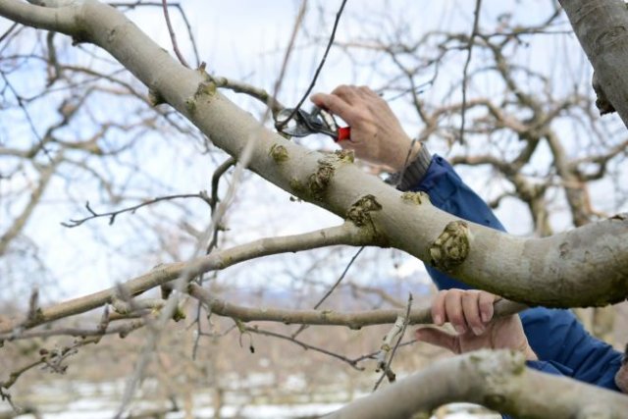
What's the camera depth reading for the pruning shears at 310,124 in feet? Answer: 4.5 feet
depth from camera for point 357,93
(in feet) Answer: 4.5 feet
Which is the closer of the two, the twig at 133,207 or point 503,329? Answer: Point 503,329
How much distance lies between the pruning shears at 310,124 and the twig at 133,207, point to point in feet? Answer: 0.9 feet
Determine the distance from point 357,93 to point 477,299. (in feet) Answer: 1.2 feet
Between point 503,329 and point 333,159, what's the distance in feet? Answer: 1.0 feet
How far does point 477,299 lie from the point of view of this shot in feet? Answer: 3.6 feet
Let me know the depth of point 333,159. (in feet) Answer: 3.4 feet
